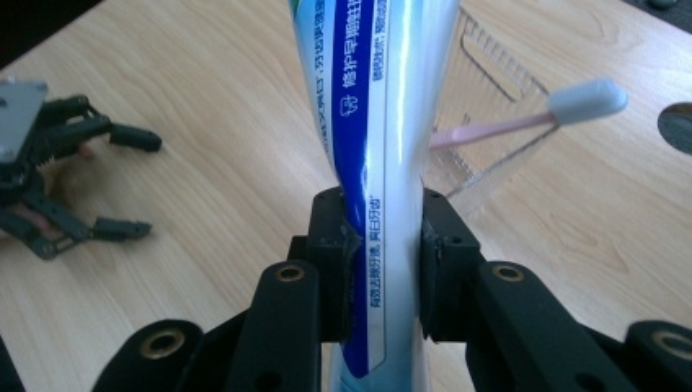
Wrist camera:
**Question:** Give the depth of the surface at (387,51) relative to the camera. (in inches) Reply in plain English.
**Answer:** The z-distance from the camera to the surface at (387,51) is 3.0 inches.

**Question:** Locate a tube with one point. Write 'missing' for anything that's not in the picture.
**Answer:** (384,123)

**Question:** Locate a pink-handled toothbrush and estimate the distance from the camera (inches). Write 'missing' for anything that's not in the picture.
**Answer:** (573,106), 6.6 inches

